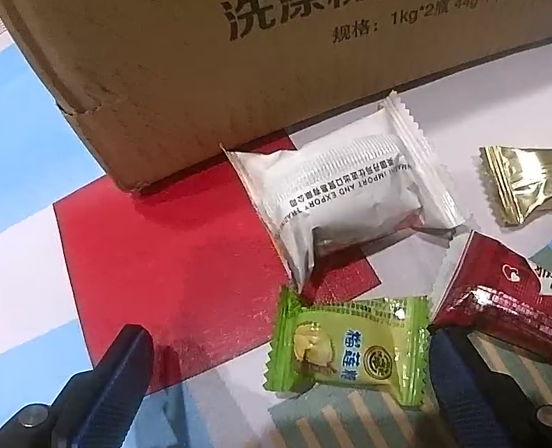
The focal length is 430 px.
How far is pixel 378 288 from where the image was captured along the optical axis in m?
0.128

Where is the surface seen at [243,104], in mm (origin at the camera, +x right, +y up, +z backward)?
(-10, 38, -131)

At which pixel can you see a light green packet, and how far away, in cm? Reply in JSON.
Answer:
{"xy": [351, 359], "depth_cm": 10.6}

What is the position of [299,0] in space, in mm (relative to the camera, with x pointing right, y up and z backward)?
(6, 61, -105)

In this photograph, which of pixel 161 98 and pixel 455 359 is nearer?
pixel 455 359

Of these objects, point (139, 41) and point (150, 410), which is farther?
point (150, 410)

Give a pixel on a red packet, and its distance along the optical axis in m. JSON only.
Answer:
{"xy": [524, 311], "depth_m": 0.101}

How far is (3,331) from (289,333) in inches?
4.41

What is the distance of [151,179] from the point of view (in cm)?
14.4

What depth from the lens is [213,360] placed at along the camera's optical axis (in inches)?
4.89

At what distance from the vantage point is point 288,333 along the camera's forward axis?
0.370ft

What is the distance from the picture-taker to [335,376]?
108mm

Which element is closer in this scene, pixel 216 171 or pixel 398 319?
pixel 398 319

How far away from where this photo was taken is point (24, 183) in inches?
6.55

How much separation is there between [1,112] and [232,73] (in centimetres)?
15.9

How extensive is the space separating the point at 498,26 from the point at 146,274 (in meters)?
0.163

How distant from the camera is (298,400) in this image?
0.380 feet

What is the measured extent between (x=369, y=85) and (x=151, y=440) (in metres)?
0.141

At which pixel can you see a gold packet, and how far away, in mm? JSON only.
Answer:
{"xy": [548, 175], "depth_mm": 127}

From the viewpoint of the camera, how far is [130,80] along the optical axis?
0.107 meters

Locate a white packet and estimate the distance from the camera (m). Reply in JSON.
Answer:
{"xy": [351, 197], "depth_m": 0.115}
